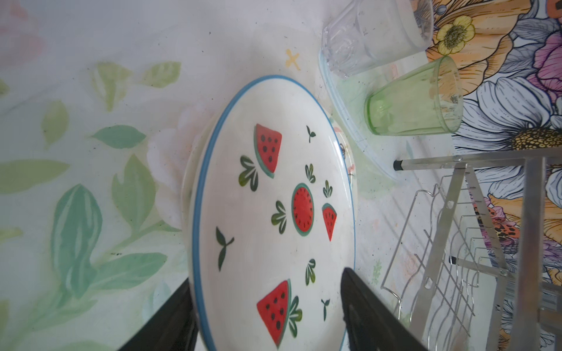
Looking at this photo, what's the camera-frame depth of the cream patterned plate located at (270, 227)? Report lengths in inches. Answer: 5.3 in
